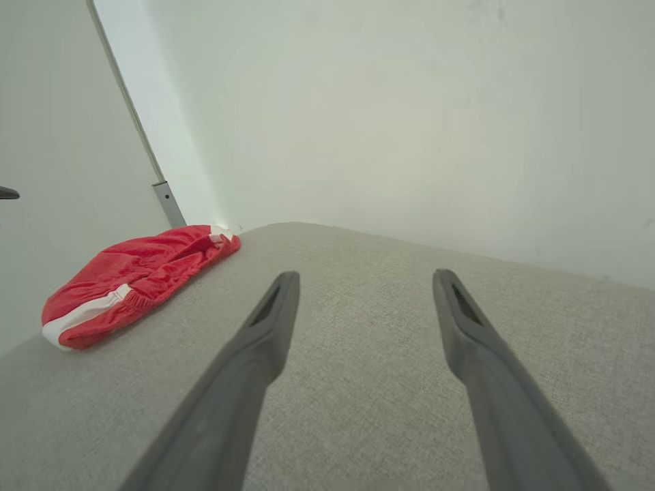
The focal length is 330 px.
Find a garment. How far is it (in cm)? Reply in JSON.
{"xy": [138, 273], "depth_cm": 40.6}
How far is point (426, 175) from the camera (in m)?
0.570
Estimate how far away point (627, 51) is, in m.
0.343
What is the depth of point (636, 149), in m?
0.375
